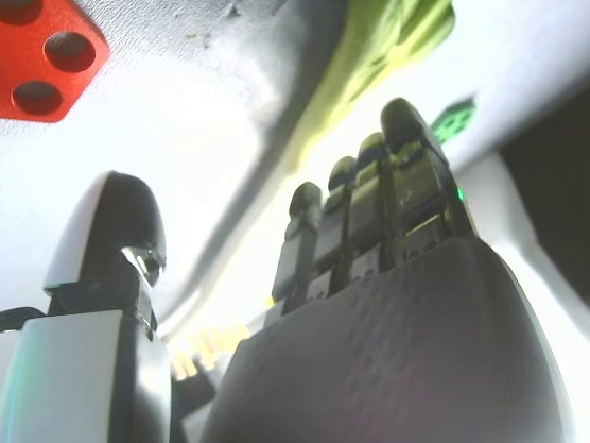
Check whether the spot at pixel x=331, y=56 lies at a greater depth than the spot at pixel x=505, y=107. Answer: No
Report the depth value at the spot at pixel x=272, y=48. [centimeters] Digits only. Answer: 14.2
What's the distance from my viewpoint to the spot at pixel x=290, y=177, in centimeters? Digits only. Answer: 21.1
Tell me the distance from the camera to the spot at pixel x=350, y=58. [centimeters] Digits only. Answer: 14.6
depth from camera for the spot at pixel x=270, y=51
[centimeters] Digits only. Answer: 14.3
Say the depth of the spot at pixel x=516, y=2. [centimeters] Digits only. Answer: 19.9
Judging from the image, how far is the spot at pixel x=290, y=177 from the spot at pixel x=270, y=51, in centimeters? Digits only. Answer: 8.1
